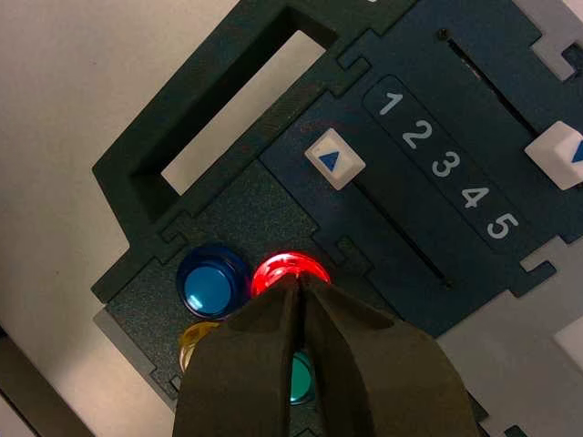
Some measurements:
(1) Estimate depth: pixel 399,78. Tell me briefly.
Solution: Roughly 5.4 inches from the viewpoint.
(2) Let me know the depth of pixel 516,112. Tell me briefly.
Solution: About 5.3 inches.
(3) Distance from camera: which is greater, pixel 78,155 or pixel 367,348? Answer in a sentence.
Solution: It's pixel 78,155.
(4) ok so pixel 146,280 and pixel 426,139, which one is further away from the camera in this shot
Answer in a sentence.
Solution: I'd go with pixel 146,280.
